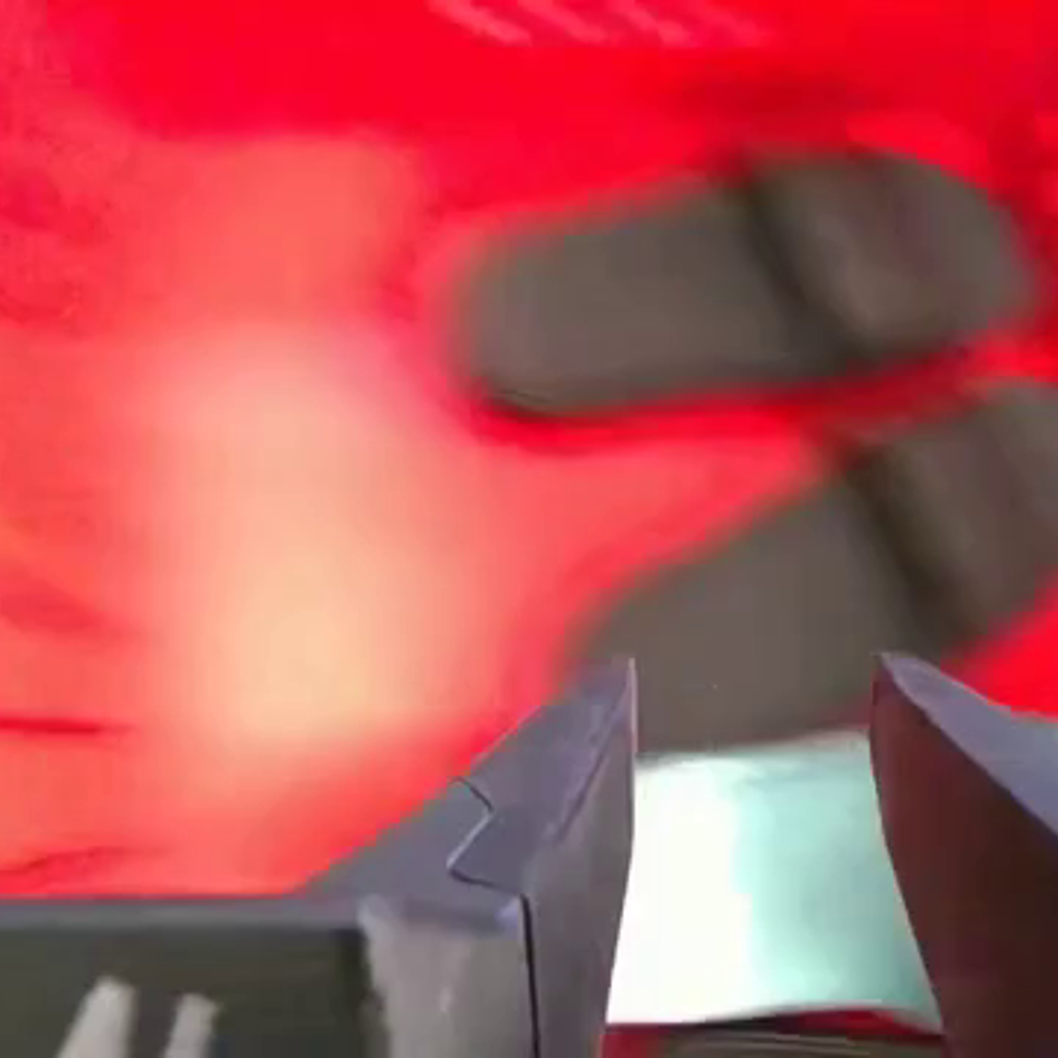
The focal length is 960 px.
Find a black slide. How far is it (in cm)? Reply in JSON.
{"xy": [806, 274], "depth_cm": 40.0}
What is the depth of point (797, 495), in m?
0.397
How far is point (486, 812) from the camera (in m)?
0.068
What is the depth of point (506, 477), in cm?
36.8
